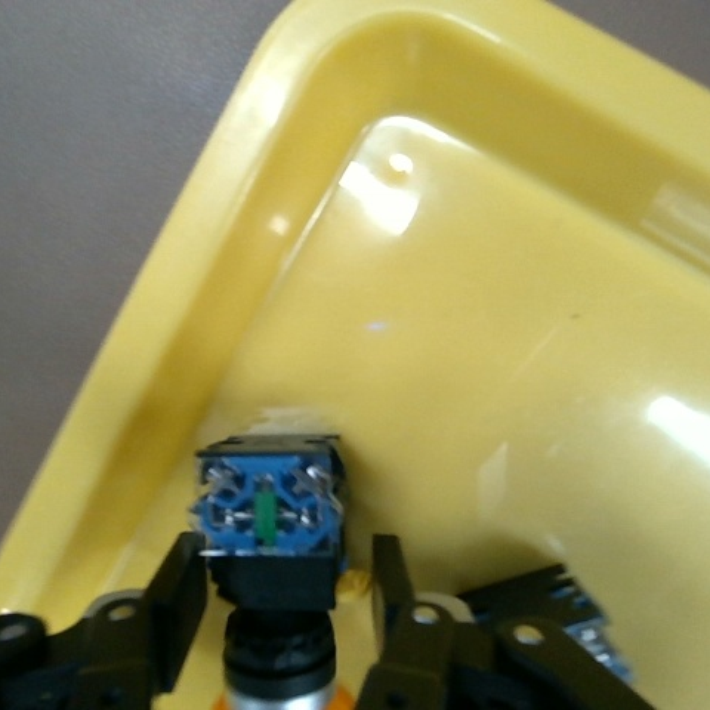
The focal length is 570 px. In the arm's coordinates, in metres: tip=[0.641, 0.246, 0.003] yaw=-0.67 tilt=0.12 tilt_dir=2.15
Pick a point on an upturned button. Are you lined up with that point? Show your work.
Upturned button: at (269, 518)
Going straight down, the gripper lands at: (291, 565)
Offset right in the picture ≈ 0.000 m
Offset up in the picture ≈ 0.024 m
Picture right, in the arm's axes = (cos(yaw), sin(yaw)) = (cos(-0.67), sin(-0.67)) = (0.784, -0.621)
Picture up, in the arm's axes = (-sin(yaw), cos(yaw)) = (0.621, 0.784)
Move = offset right * picture right + offset up * picture up = 0.000 * (0.784, -0.621) + 0.024 * (0.621, 0.784) = (0.015, 0.019) m
Goal = tip + move = (0.641, 0.246) + (0.015, 0.019) = (0.656, 0.265) m
Distance to move = sqrt(0.015^2 + 0.019^2) = 0.024 m
Lined up (within 0.02 m)? 0.024 >= 0.02, so no
